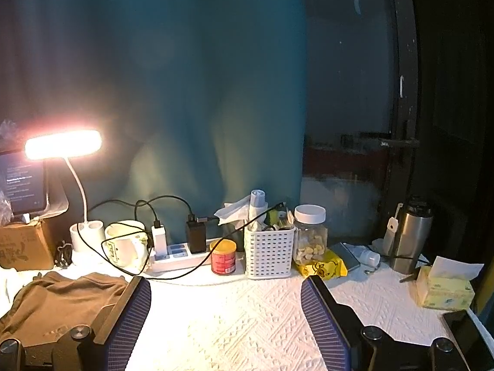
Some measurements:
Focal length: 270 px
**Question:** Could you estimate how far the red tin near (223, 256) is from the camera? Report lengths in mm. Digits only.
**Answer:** 547

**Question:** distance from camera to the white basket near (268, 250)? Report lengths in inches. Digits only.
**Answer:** 20.5

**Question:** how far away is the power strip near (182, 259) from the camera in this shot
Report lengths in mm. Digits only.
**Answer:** 579

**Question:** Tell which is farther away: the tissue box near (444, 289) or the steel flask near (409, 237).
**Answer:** steel flask

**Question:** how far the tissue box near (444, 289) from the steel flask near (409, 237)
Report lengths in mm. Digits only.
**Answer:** 146

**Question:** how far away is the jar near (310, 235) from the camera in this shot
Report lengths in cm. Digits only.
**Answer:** 51.2

